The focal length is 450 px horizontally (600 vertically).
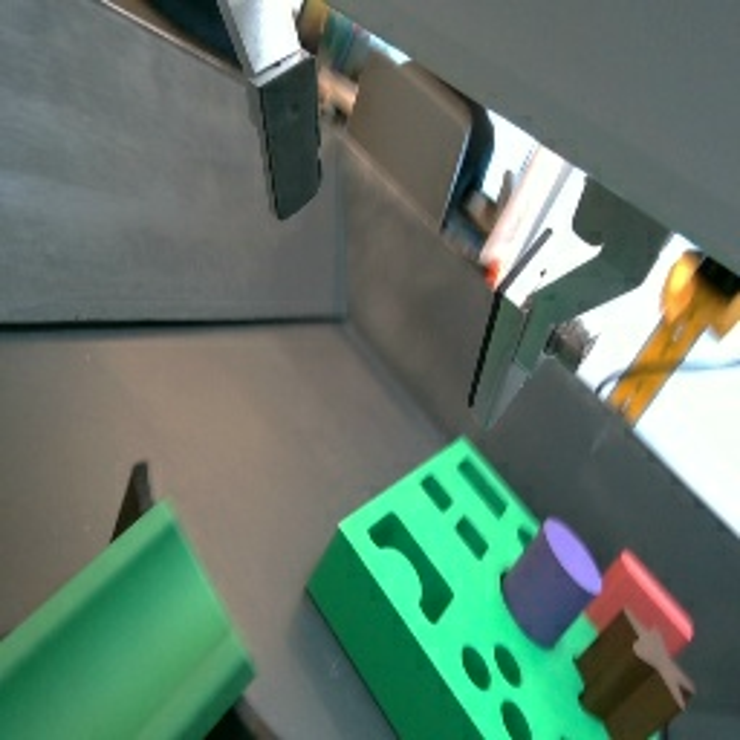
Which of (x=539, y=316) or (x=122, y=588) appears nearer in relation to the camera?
(x=539, y=316)

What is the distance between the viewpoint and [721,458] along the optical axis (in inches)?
41.38

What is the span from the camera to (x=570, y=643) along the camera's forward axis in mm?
353

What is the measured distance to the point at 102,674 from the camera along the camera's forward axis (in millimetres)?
163

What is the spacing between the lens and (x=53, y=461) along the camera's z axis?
26.9cm

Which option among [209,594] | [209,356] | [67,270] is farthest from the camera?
[209,356]

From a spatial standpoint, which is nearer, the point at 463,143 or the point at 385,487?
the point at 385,487

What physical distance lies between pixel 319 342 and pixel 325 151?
0.733 feet

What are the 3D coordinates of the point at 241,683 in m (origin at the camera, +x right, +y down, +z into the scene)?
(-0.044, 0.086, 0.163)

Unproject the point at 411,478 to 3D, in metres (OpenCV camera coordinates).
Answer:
(0.042, 0.068, 0.378)

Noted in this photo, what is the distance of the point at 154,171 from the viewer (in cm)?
40.7

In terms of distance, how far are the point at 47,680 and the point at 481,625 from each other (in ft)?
0.814

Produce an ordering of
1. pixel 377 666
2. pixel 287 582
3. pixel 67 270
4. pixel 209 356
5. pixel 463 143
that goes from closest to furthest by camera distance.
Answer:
pixel 377 666 → pixel 287 582 → pixel 67 270 → pixel 209 356 → pixel 463 143

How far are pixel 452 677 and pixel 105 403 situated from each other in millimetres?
268

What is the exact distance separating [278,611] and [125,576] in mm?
142

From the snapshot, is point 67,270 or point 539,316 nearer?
point 539,316

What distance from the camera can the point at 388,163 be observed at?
4.830 ft

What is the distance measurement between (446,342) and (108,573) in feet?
1.566

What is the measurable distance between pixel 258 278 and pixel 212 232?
6.7 cm

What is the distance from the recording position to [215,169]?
0.466 meters

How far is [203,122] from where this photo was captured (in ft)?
1.512

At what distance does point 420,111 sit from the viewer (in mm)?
1394

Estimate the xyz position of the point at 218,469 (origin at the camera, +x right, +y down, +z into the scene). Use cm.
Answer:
(-10.7, 5.6, 33.7)
